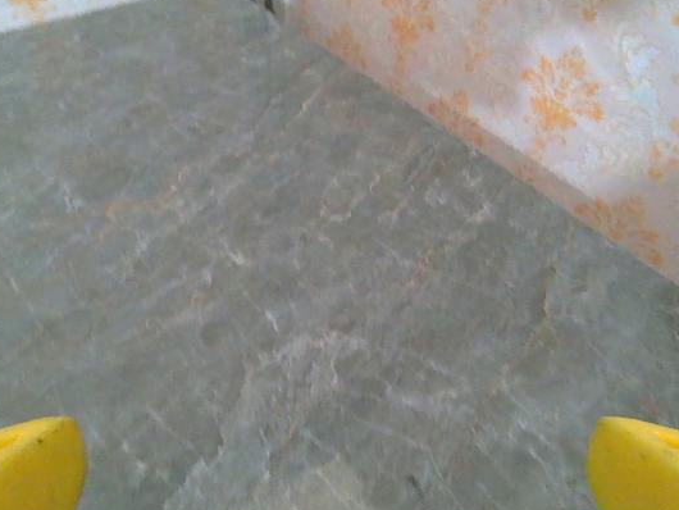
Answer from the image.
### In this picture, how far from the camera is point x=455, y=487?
Approx. 0.181 meters.

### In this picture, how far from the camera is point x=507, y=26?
Approx. 0.314 meters.

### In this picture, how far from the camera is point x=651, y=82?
Approx. 0.257 meters.

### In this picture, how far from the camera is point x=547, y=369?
Approx. 0.214 meters.

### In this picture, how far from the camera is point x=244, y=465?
Approx. 0.184 meters.

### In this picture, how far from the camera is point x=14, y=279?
Approx. 0.238 meters.

